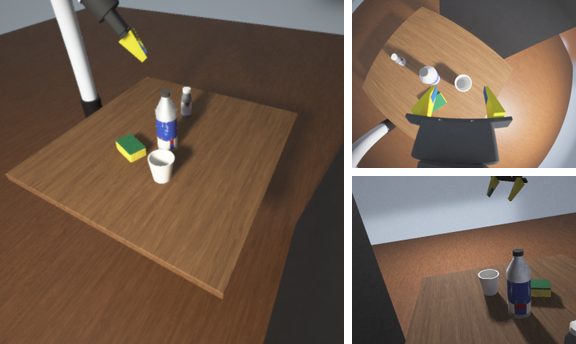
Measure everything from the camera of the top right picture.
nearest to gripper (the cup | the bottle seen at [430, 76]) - the bottle
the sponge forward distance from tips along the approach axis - 19 centimetres
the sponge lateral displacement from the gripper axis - 12 centimetres left
